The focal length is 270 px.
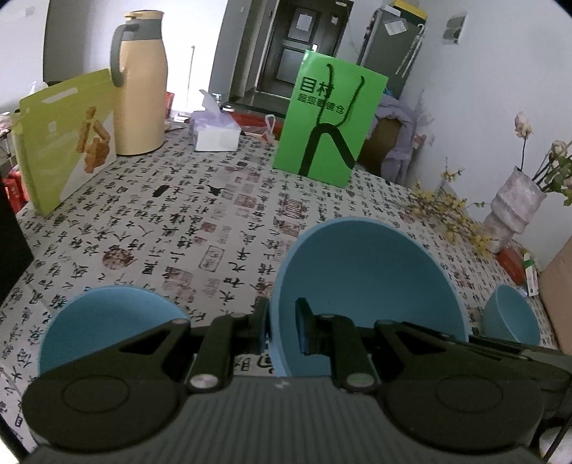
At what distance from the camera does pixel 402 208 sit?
62.1 centimetres

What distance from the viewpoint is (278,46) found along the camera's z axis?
151.16 inches

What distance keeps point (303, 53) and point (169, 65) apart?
2663mm

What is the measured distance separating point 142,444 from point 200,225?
15.24 inches

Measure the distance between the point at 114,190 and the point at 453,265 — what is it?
2.304 feet

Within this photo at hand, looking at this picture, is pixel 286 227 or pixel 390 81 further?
pixel 390 81

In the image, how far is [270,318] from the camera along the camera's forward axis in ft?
0.386

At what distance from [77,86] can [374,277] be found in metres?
0.506

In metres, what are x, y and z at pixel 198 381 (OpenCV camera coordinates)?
(-0.021, 0.036, 0.057)

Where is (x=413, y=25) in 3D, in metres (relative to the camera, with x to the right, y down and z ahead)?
(1.448, -2.373, 1.999)

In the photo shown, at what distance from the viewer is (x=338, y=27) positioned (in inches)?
137.40

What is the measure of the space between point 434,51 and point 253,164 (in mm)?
2580

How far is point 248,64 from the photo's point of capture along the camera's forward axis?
3.462 m

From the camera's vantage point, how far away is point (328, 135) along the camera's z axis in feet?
1.755

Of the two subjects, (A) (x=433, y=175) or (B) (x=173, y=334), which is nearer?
(B) (x=173, y=334)

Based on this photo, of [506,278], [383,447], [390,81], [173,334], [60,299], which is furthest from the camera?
[390,81]

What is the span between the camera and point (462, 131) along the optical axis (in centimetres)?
138.8

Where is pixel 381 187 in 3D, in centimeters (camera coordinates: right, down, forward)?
(26.4, -13.7, 68.0)

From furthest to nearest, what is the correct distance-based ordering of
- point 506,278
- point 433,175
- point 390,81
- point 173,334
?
1. point 390,81
2. point 433,175
3. point 506,278
4. point 173,334

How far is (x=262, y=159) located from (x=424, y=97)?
7.338 feet

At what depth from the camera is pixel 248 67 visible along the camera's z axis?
351.2 centimetres

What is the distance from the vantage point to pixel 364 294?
209 mm

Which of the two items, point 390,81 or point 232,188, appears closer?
point 232,188
